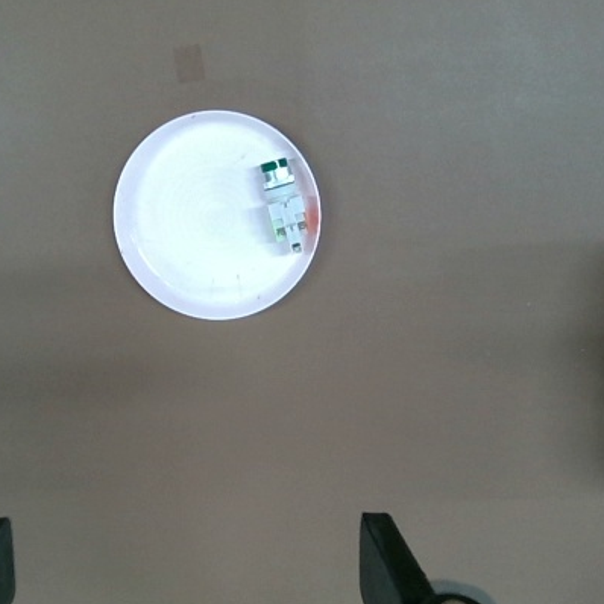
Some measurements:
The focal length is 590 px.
Input: According to the camera on the gripper, do we move up or down to point at the pale pink plate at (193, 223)?
Output: Up
Input: Along the approach vector, what's the offset from the TCP to the pale pink plate? (Unit: centimetres)
Output: 38.4 cm
